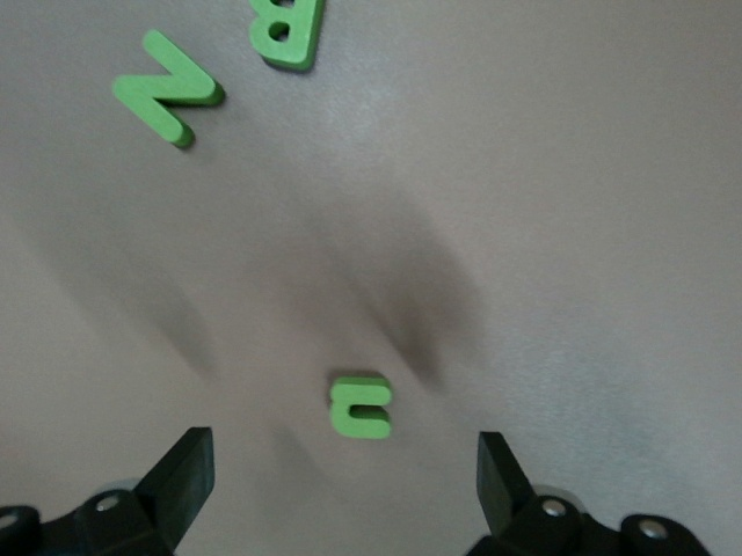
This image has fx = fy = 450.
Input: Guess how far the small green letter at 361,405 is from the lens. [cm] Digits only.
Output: 18.9
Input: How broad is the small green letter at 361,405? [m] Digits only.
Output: 0.024
